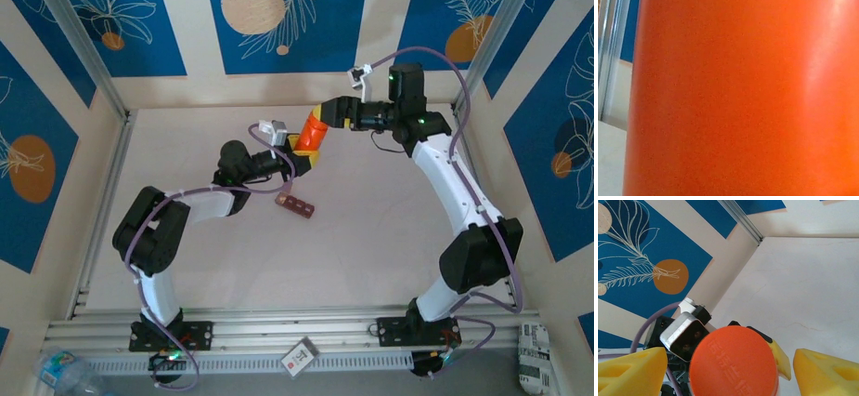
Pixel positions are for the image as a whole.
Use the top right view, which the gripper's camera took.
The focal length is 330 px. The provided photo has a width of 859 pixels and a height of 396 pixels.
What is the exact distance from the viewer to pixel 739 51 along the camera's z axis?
0.176 feet

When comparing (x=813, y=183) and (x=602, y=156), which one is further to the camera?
(x=602, y=156)

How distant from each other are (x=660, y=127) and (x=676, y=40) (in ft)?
0.050

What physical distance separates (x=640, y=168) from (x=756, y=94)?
2.5 cm

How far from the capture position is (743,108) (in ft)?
0.174

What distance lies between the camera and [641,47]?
0.209 feet

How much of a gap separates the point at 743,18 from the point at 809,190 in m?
0.030

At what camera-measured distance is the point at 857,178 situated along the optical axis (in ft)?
0.185

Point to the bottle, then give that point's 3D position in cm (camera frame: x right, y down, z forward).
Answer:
(749,108), at (0.3, 0.2, 5.3)

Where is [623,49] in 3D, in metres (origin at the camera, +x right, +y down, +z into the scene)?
(-0.224, -0.105, 0.713)

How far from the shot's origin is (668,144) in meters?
0.056

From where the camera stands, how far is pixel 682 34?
5.7 centimetres

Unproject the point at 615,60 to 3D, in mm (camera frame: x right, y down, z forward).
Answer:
(-241, -80, 716)

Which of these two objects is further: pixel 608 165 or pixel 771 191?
pixel 608 165

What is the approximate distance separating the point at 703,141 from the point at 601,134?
25.42 inches

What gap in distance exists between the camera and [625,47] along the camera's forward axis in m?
0.712

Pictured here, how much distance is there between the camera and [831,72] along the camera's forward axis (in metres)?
0.055
